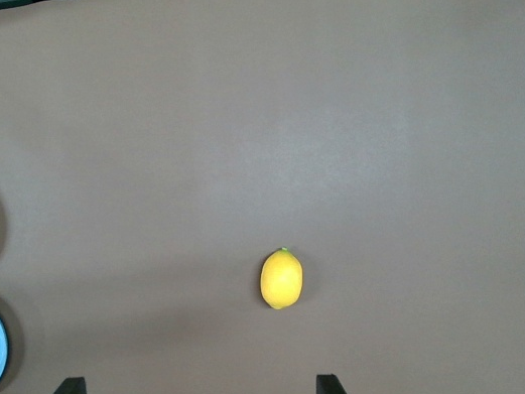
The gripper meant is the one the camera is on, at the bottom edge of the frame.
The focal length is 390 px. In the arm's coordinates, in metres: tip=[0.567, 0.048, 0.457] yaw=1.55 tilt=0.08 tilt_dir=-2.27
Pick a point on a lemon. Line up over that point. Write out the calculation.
Lemon: at (280, 282)
Spot straight below the gripper: (236, 257)
Error right in the image ~ 0.065 m
Error up in the image ~ -0.031 m
Image right, in the arm's axes = (cos(yaw), sin(yaw)) = (cos(1.55), sin(1.55)) = (0.021, 1.000)
Image up, in the arm's axes = (-sin(yaw), cos(yaw)) = (-1.000, 0.021)
Move = error right * image right + error up * image up = 0.065 * (0.021, 1.000) + (-0.031) * (-1.000, 0.021) = (0.032, 0.064) m
Goal = tip + move = (0.567, 0.048) + (0.032, 0.064) = (0.599, 0.112) m
Distance to move = sqrt(0.032**2 + 0.064**2) = 0.072 m
Lined up before the move (within 0.02 m)? 0.072 >= 0.02, so no
